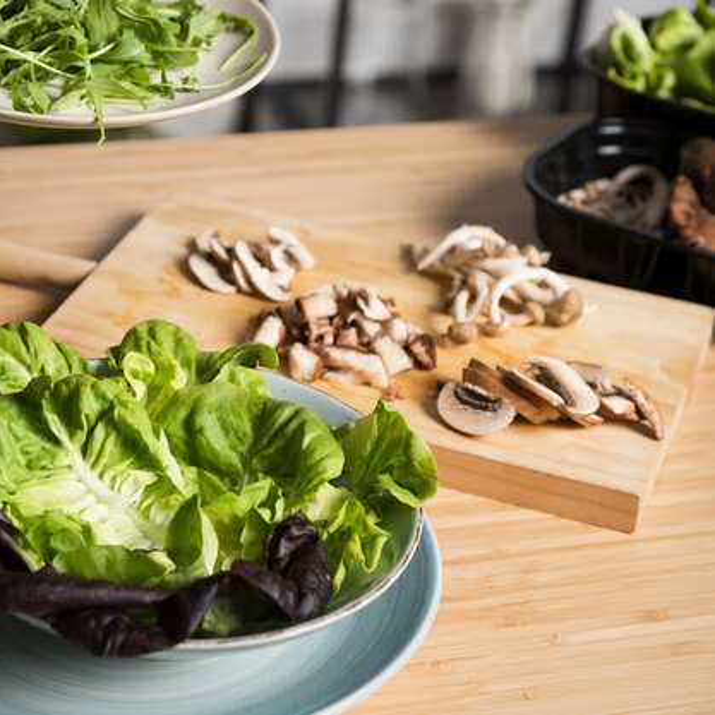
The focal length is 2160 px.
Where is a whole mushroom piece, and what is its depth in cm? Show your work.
Pixel: (474, 408)
Endpoints: (438, 398), (513, 420)
Apparent size = √((513 - 438)² + (420 - 398)²) = 78 px
True size ≈ 3.4 cm
Distance = focal length · true size / apparent size = 2160 · 3.4 / 78 = 94.2 cm
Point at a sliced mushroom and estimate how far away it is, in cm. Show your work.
Pixel: (504, 391)
Endpoints: (465, 367), (547, 420)
Apparent size = √((547 - 465)² + (420 - 367)²) = 98 px
True size ≈ 4.2 cm
Distance = focal length · true size / apparent size = 2160 · 4.2 / 98 = 92.6 cm
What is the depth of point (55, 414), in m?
0.813
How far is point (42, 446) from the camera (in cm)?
81.2
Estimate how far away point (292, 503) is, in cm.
80.0
